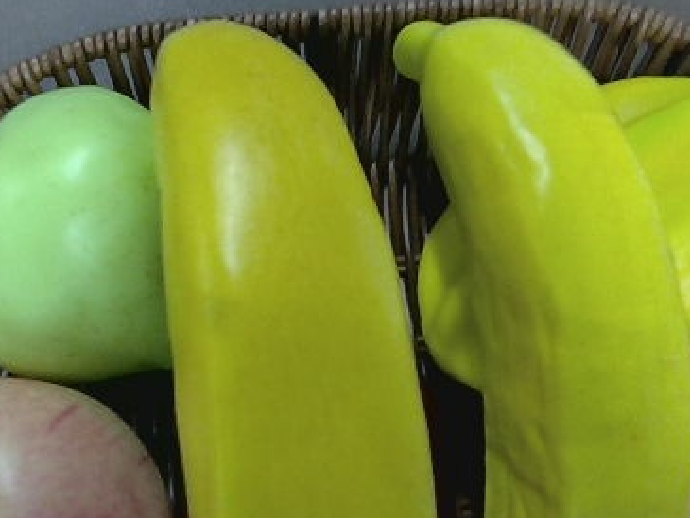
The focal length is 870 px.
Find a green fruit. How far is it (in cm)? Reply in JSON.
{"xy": [61, 261], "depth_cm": 19.8}
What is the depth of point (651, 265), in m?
0.155
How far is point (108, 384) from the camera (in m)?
0.221
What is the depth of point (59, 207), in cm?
19.9
